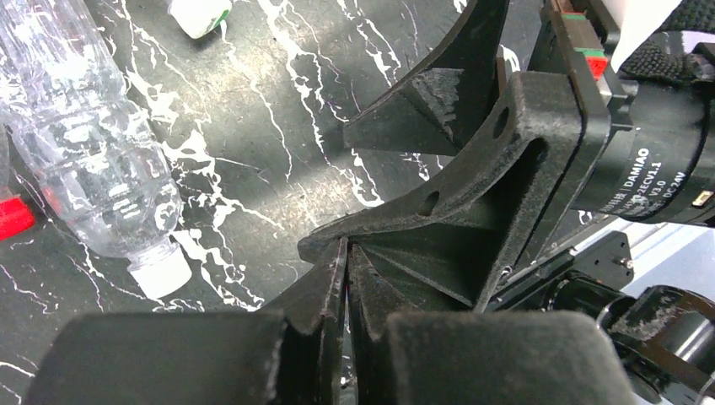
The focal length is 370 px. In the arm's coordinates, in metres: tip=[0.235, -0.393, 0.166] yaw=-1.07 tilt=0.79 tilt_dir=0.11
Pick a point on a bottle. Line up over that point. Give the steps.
Bottle: at (88, 148)
Spot straight below the gripper: (283, 202)
Gap right in the picture ≈ -0.113 m
Gap up in the picture ≈ 0.043 m
Picture right, in the arm's axes = (cos(yaw), sin(yaw)) = (cos(-1.07), sin(-1.07)) = (0.480, -0.877)
Picture up, in the arm's axes = (-sin(yaw), cos(yaw)) = (0.877, 0.480)
Move = gap right * picture right + gap up * picture up = -0.113 * (0.480, -0.877) + 0.043 * (0.877, 0.480) = (-0.017, 0.120) m
Target = tip + move = (0.235, -0.393) + (-0.017, 0.120) = (0.218, -0.273) m
Length of the move = sqrt((-0.017)^2 + 0.120^2) = 0.121 m
Lined up before the move (within 0.02 m)? 0.121 >= 0.02, so no
